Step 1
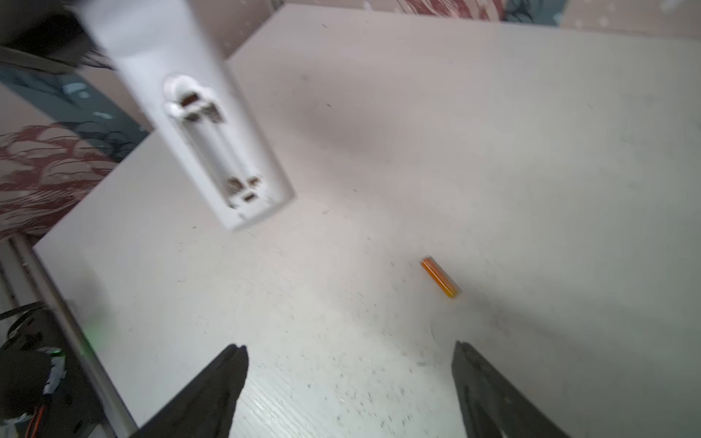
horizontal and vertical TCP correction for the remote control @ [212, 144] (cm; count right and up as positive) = -8, 6
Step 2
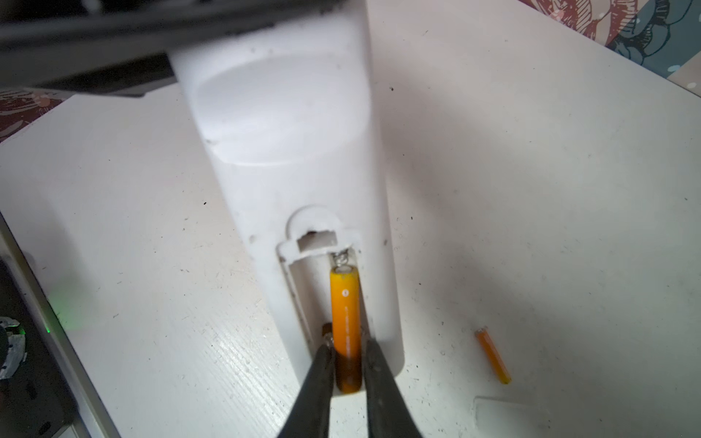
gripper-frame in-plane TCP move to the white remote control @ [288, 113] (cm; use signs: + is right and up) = -1, 8
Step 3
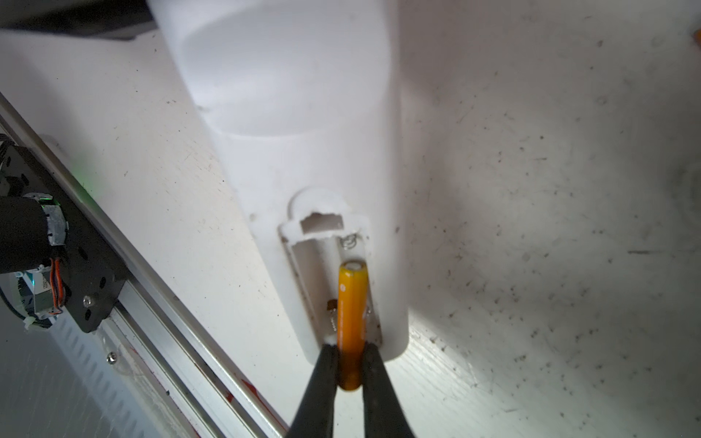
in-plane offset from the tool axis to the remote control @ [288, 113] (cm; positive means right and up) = -1, 8
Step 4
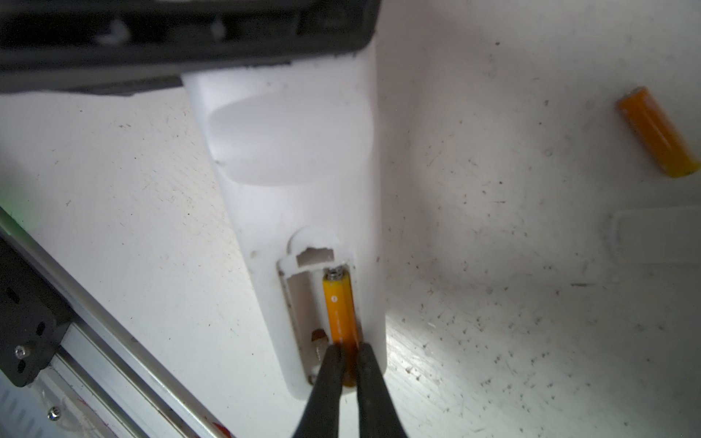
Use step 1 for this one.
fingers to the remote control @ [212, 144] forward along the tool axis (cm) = 8
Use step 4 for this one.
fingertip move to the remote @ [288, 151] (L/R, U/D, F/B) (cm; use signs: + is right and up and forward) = -2, 7, 1
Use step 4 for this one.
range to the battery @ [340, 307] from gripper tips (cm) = 2
